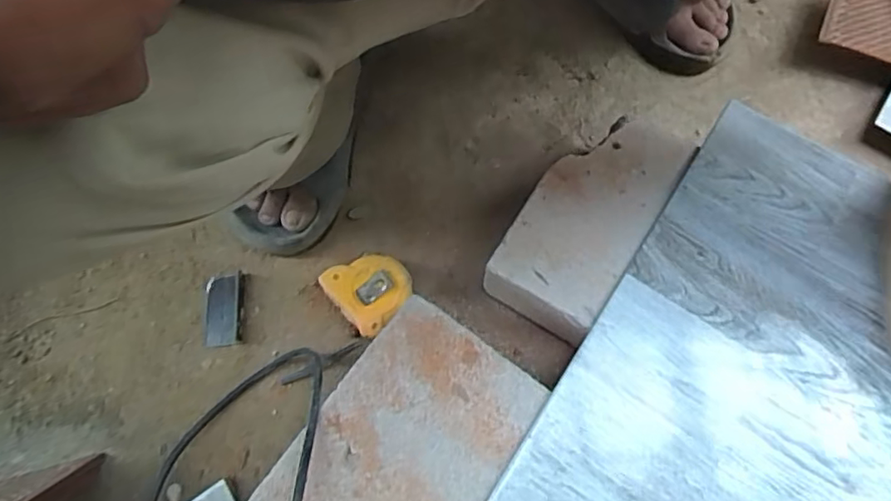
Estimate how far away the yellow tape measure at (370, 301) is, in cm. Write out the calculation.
Endpoints: (325, 269), (378, 333)
Real size ≈ 7.5 cm
Size in pixels = √((378 − 325)² + (333 − 269)²) = 83 px
Focal length ≈ 600 px
Distance = focal length × real size ÷ size in pixels = 600 × 7.5 ÷ 83 = 54.2 cm
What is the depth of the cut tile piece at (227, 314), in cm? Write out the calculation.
Endpoints: (225, 273), (222, 347)
Real size ≈ 6.7 cm
Size in pixels = √((225 − 222)² + (347 − 273)²) = 74 px
Distance = focal length × real size ÷ size in pixels = 600 × 6.7 ÷ 74 = 54.3 cm
